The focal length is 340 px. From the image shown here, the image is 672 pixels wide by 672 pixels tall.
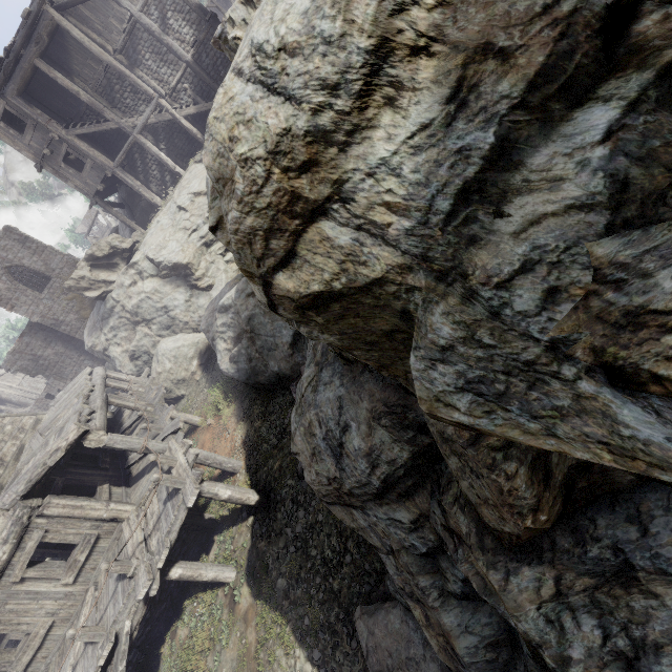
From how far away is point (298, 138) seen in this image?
4.67ft

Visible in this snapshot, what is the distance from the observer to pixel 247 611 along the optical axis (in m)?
8.68

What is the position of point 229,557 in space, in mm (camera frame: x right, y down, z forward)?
(-3169, 6573, 9992)

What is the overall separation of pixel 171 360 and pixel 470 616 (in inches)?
675

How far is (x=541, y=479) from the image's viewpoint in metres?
2.27

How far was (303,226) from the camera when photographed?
162 cm

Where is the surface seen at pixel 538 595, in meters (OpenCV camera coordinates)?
(1.46, 1.87, 2.42)

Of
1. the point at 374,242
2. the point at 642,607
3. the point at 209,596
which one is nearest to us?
the point at 374,242

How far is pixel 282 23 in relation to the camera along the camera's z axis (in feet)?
4.65

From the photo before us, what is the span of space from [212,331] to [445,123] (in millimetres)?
13095

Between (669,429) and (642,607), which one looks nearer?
(669,429)

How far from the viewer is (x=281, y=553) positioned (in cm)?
868

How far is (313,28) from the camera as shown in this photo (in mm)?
1283

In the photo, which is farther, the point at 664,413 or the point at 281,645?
the point at 281,645

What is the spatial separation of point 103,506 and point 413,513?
9553 mm

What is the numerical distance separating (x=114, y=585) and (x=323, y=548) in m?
5.78

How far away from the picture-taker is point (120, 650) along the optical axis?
25.3 ft

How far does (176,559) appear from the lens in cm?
1087

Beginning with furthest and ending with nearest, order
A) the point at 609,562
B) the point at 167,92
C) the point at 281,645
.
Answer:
the point at 167,92 → the point at 281,645 → the point at 609,562

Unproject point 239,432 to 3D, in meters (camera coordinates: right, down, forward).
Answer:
(-3.64, 3.64, 12.74)

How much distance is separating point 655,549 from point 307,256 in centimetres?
279

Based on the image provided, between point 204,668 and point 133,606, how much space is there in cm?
265

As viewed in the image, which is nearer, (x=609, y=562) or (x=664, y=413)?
(x=664, y=413)
